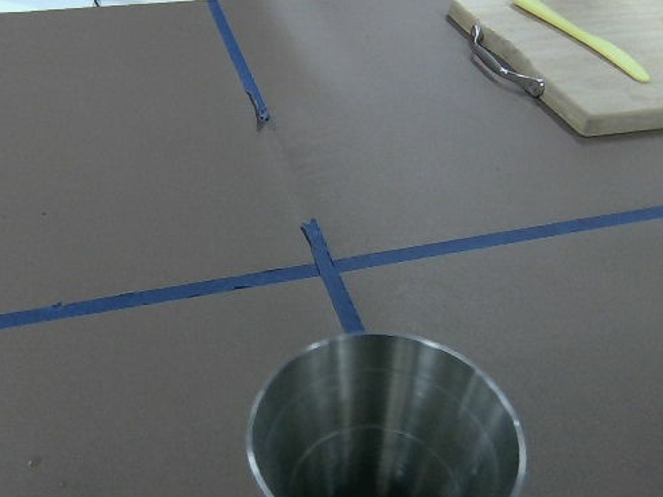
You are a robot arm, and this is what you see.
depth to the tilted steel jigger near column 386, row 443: 20.7 centimetres
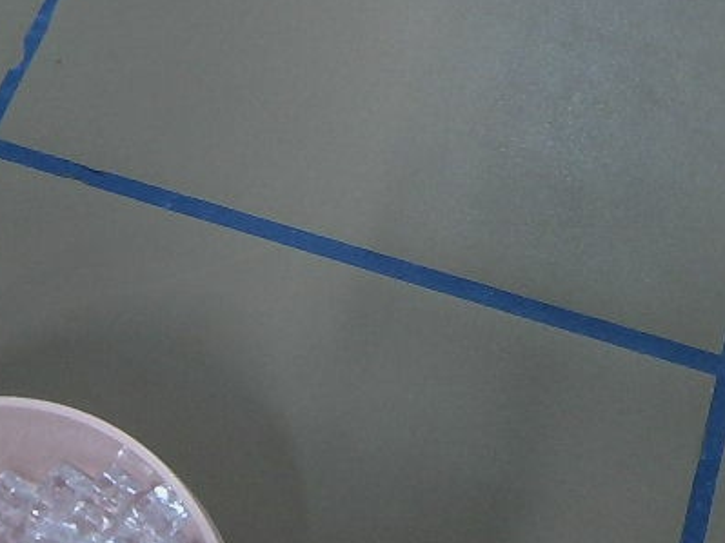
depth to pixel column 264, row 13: 46.3 centimetres
